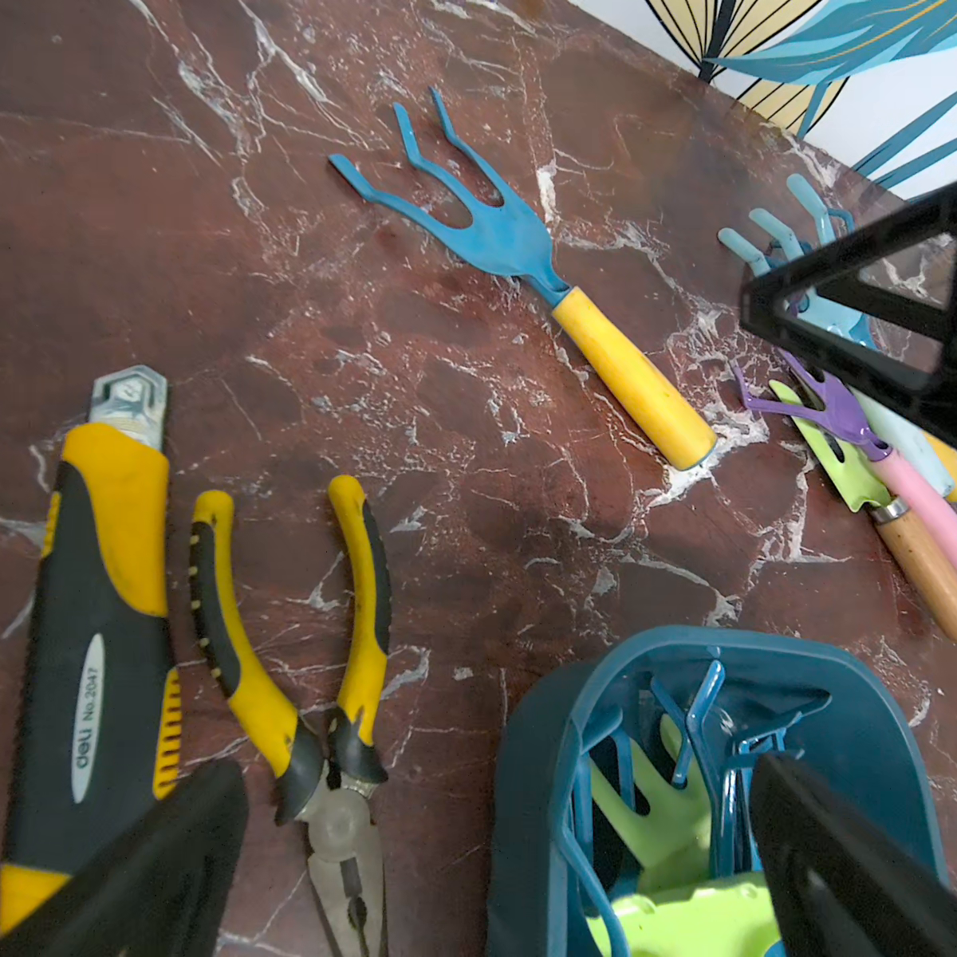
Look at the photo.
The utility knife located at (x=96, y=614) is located 122 millimeters from the end effector's fingertips.
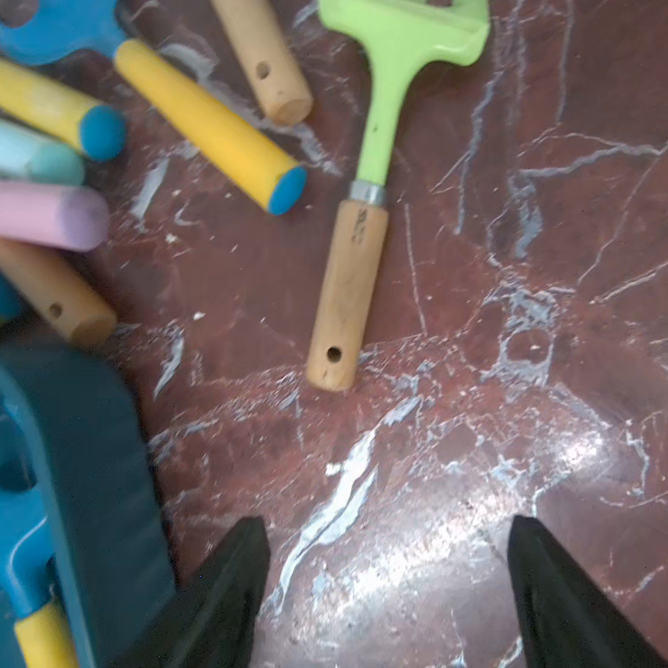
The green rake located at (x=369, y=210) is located 121 millimeters from the end effector's fingertips.
